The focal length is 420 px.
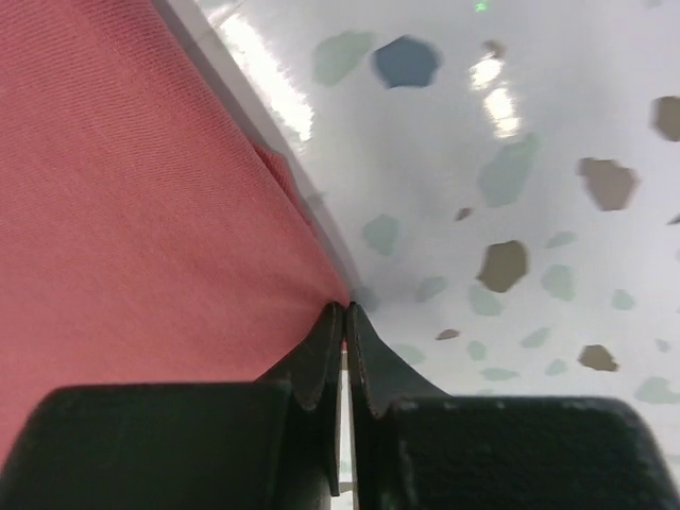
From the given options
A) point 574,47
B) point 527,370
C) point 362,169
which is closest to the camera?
point 574,47

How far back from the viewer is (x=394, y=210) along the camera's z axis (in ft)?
0.413

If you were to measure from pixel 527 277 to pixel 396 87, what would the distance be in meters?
0.075

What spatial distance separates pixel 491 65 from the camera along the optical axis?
0.325 ft

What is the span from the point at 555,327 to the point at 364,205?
0.084 meters

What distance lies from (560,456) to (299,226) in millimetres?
104

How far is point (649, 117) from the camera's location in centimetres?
10.3

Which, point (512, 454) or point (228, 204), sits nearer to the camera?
point (512, 454)

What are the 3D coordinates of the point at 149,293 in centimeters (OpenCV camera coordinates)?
(-7.1, 1.1, 14.7)

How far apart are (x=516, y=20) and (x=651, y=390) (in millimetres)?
155

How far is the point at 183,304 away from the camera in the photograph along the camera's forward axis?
15.0 cm

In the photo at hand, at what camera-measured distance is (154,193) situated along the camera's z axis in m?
0.123

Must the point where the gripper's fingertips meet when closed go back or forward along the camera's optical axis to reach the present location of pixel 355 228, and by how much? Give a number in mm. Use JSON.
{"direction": "back", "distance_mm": 18}

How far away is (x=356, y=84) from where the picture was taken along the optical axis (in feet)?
0.343

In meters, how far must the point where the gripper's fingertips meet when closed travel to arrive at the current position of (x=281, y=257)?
0.032

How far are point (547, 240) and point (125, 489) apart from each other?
12.7 centimetres

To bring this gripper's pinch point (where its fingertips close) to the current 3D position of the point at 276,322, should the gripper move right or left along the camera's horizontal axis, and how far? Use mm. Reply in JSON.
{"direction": "left", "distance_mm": 25}

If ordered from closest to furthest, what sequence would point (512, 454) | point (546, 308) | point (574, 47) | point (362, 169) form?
point (512, 454) < point (574, 47) < point (362, 169) < point (546, 308)

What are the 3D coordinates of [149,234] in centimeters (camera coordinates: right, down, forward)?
(-6.3, -0.9, 13.2)

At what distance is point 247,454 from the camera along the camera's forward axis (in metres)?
0.031

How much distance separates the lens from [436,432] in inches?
1.24

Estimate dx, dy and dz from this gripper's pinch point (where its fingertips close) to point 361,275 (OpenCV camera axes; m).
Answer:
(0.006, -0.013, -0.007)

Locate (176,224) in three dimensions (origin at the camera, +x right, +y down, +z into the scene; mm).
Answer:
(-53, -11, 129)

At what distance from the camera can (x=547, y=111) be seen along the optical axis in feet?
0.343

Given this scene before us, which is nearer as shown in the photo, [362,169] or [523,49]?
[523,49]

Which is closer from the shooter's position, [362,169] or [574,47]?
[574,47]

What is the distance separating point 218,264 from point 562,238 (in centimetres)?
10.9
